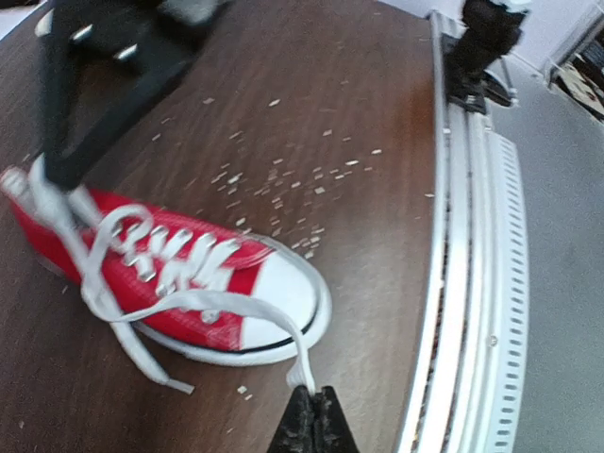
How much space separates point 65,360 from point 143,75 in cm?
21.4

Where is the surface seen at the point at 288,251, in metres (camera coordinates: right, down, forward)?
(-0.017, 0.012, 0.250)

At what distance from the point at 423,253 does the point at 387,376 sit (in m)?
0.113

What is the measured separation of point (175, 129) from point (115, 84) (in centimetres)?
11.3

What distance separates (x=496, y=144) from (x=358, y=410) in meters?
0.360

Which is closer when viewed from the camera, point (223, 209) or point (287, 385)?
point (287, 385)

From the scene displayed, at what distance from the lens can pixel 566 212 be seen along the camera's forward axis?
1.135 ft

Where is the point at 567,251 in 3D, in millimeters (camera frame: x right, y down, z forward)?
(332, 20, 318)

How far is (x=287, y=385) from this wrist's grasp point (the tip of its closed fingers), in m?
0.131

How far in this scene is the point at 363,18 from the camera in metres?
0.426

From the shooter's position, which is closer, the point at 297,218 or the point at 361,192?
the point at 297,218

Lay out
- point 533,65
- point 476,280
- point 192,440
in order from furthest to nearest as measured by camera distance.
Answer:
point 533,65, point 476,280, point 192,440

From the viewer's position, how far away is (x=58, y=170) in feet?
0.336

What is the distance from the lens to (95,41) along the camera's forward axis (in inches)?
3.35

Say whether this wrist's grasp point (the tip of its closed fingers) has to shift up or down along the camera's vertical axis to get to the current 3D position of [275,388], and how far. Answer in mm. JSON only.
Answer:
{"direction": "down", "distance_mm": 55}

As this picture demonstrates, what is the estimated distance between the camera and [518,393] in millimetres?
235

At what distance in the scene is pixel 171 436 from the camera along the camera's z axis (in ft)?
0.588

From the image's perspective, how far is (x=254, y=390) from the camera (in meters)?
0.205

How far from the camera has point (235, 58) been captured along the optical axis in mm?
328

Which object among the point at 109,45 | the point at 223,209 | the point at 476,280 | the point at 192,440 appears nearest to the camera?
the point at 109,45

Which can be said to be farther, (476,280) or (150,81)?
(476,280)

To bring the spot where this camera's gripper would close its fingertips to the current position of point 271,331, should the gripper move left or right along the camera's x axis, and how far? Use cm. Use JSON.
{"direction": "left", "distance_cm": 2.4}

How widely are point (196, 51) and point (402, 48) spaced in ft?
1.357

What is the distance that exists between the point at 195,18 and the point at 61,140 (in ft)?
0.248

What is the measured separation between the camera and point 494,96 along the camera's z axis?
1.337 feet

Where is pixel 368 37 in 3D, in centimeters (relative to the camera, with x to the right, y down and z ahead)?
(8.6, -29.3, 40.2)

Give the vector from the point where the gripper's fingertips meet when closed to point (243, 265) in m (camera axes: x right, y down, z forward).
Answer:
(-0.043, -0.035, 0.102)
